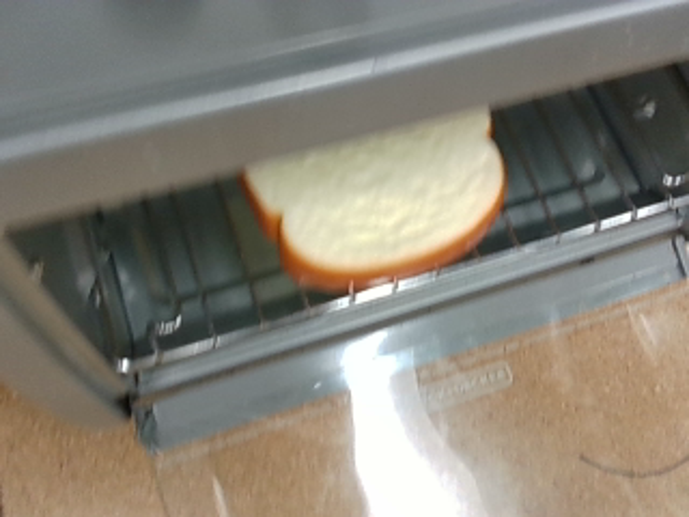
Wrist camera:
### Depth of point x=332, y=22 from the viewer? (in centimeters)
It's 15.6 centimeters away.

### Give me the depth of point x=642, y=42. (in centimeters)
Approximately 17.5 centimeters.

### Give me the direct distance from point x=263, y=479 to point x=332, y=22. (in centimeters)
I get 26.5 centimeters.

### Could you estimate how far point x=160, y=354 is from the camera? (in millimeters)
Looks like 241 millimeters.

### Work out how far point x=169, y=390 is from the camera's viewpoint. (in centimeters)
About 28.7 centimeters from the camera.

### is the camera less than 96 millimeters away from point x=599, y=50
no

